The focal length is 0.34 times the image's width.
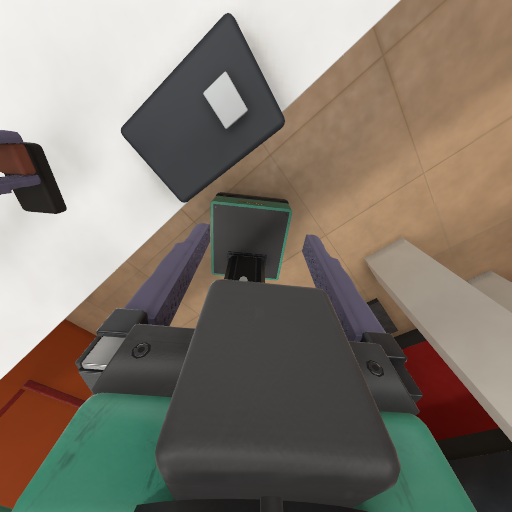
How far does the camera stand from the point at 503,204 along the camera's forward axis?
3.758 ft

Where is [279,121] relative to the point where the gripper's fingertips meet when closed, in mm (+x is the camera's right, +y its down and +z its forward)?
(33, -181, 117)

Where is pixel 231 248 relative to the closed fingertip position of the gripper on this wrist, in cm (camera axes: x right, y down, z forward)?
(-13.3, -2.5, 87.7)

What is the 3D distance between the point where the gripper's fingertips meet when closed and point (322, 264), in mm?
63

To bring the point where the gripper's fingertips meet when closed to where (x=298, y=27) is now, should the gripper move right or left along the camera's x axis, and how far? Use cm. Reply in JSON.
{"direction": "right", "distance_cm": 5.9}

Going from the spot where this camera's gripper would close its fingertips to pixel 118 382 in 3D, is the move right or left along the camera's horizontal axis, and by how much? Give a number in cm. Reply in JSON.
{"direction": "left", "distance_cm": 3.5}

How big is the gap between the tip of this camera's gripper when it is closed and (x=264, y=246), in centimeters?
87.0

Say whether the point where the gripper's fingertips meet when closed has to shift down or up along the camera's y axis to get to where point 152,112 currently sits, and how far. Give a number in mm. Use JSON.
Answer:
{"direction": "up", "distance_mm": 192}

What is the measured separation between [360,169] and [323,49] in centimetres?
91.6

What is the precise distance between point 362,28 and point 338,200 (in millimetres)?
931

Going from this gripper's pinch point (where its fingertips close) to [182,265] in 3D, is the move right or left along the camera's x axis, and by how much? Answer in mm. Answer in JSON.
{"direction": "left", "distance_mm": 42}

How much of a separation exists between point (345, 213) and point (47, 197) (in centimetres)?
125.2

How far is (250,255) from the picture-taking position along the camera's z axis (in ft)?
3.462

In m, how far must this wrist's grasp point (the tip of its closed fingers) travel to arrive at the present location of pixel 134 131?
0.282

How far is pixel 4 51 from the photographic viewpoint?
294 mm

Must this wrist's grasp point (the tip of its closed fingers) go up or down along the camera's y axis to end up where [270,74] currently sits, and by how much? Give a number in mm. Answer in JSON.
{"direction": "up", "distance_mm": 267}

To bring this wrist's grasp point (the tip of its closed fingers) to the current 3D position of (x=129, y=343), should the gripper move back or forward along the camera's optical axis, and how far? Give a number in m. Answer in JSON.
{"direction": "back", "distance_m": 0.112}

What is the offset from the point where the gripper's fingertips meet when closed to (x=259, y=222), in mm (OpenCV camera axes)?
(16, -151, 799)

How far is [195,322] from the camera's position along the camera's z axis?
171.1cm

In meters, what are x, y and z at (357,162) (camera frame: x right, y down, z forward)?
(0.543, -0.500, 1.040)
